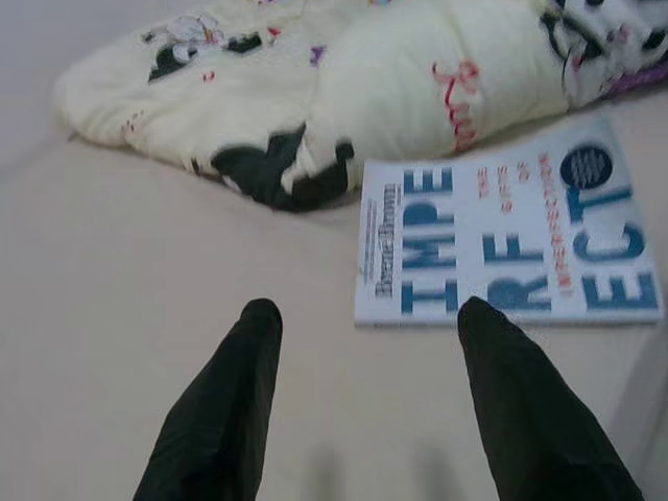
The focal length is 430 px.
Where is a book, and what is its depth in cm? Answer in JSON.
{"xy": [505, 245], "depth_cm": 31.0}
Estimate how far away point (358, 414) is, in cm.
27.1
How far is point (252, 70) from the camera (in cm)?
56.3
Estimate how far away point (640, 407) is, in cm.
25.4
